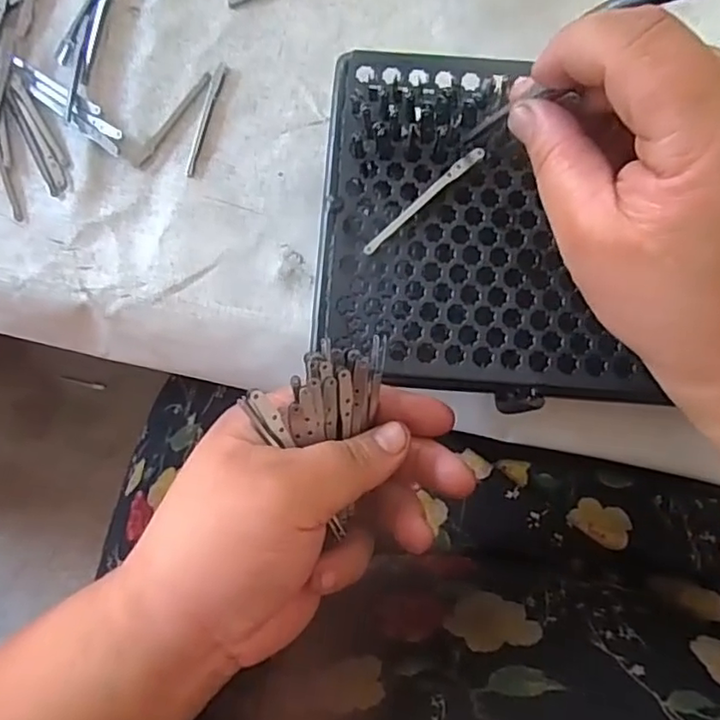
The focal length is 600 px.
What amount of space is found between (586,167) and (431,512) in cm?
20.3

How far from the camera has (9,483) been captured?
83.1 centimetres

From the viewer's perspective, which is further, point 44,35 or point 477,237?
point 44,35

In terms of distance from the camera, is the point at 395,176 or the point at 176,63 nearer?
the point at 395,176

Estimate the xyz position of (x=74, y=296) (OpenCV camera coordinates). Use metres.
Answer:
(-0.155, -0.035, 0.326)

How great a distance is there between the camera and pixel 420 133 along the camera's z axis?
266 mm

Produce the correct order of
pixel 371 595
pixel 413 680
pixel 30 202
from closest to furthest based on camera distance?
pixel 413 680
pixel 371 595
pixel 30 202

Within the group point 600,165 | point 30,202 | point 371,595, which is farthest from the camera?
point 30,202

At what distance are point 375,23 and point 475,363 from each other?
217 millimetres

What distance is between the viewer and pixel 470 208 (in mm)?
266

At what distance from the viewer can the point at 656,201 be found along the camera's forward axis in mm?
171

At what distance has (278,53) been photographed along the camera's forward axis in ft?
1.140

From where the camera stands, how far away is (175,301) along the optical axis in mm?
326

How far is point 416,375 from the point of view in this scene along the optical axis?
25.6cm

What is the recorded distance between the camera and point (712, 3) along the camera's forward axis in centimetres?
33.9

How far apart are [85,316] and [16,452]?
1.992 feet

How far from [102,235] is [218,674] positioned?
237 millimetres

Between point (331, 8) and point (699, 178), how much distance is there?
0.266 m

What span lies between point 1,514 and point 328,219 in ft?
2.598

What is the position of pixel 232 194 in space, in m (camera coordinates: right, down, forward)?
(-0.072, -0.093, 0.339)

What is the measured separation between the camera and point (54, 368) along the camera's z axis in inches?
32.71

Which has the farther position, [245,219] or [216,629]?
[245,219]

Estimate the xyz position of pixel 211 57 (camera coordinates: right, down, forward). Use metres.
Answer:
(-0.086, -0.174, 0.347)
